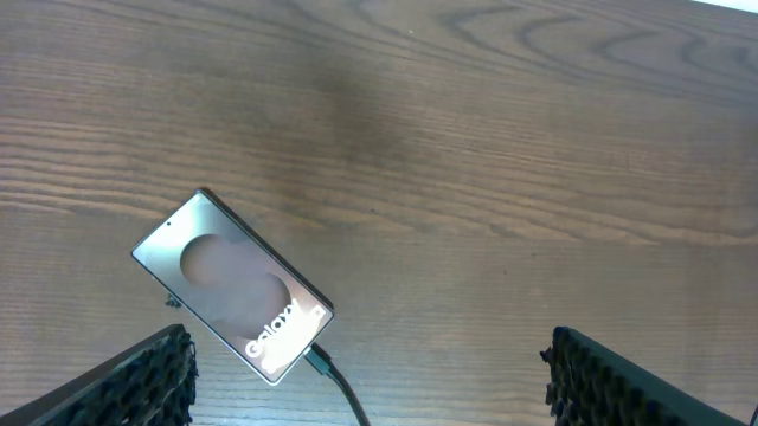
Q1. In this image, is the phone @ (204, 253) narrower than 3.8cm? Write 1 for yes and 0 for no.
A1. 0

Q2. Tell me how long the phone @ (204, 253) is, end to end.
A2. about 16.4cm

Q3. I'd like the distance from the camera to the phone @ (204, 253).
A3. about 32.9cm

